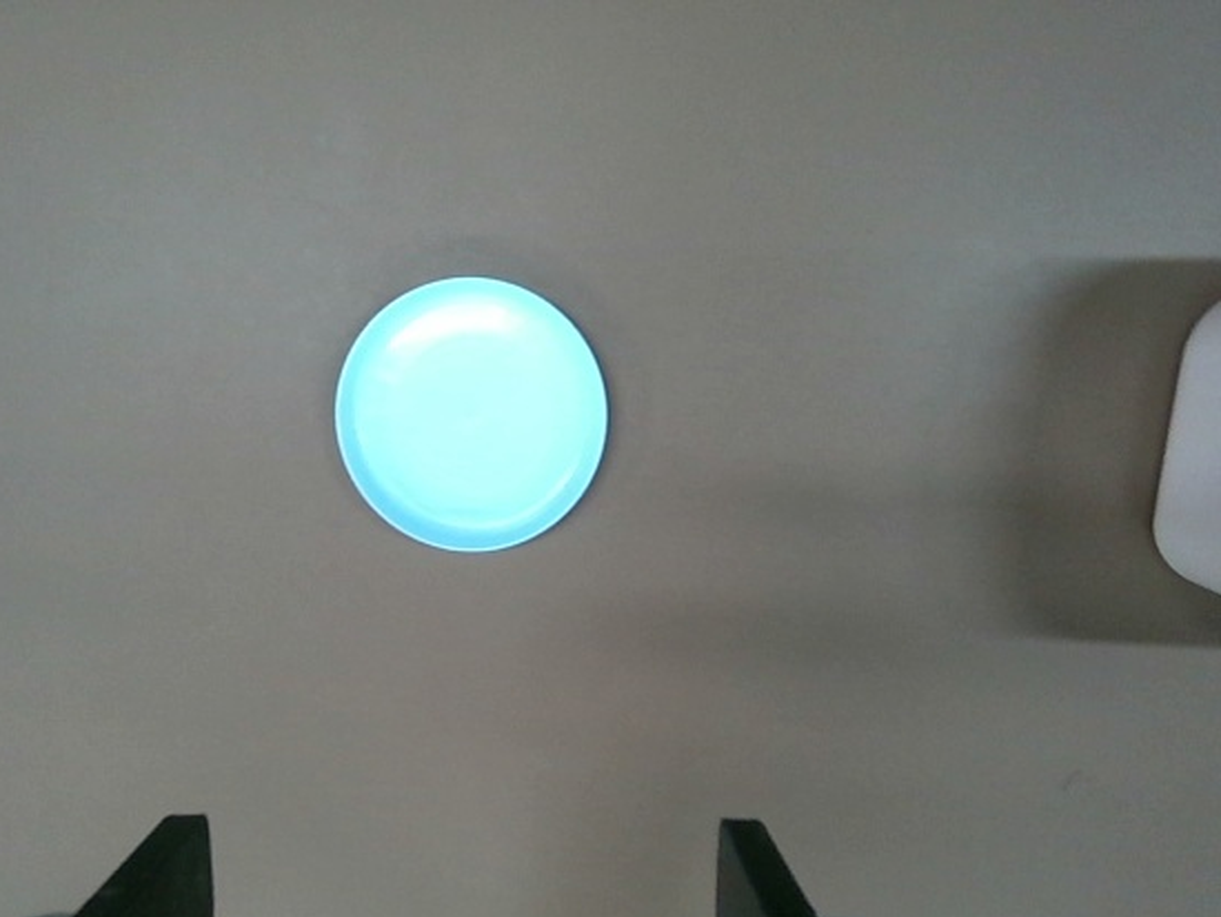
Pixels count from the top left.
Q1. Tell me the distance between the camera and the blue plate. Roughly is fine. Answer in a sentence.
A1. The distance between the lens and the blue plate is 60 cm.

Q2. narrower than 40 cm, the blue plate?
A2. Yes

